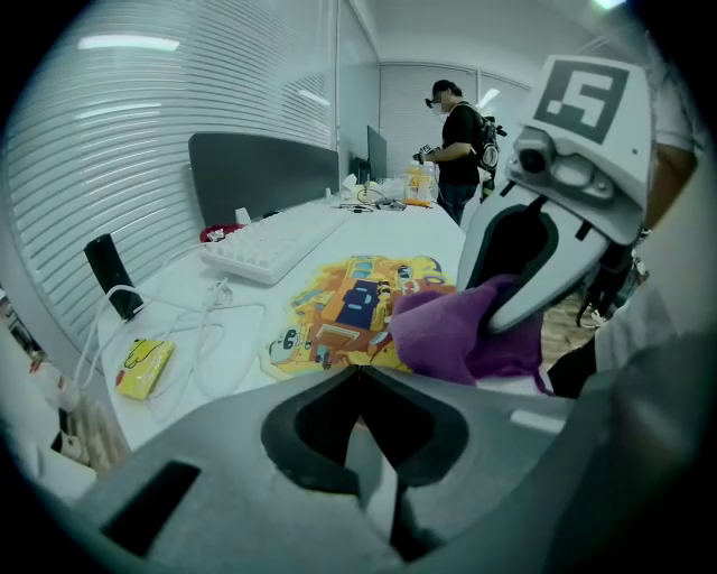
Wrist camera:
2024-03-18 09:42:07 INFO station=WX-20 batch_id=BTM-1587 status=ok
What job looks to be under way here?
A gripper seems to be wiping or moving a purple cloth on the desk.

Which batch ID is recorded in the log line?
The batch ID is BTM-1587.

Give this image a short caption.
Gripper holding purple cloth over a cluttered desk

How far into the scene is the cloth at column 459, row 331, counting from the camera? Round it. Write numbers in words.
eight centimetres

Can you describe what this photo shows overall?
A fisheye view from a gripper looks along a white desk in an office with blinds and glass partitions. On the desk are a white keyboard, a monitor, tangled white cables and a colourful cartoon mat, and a second gripper with a square black-and-white marker is holding a purple cloth. Further back, someone in a black cap and dark shirt stands by the desk wearing a backpack.

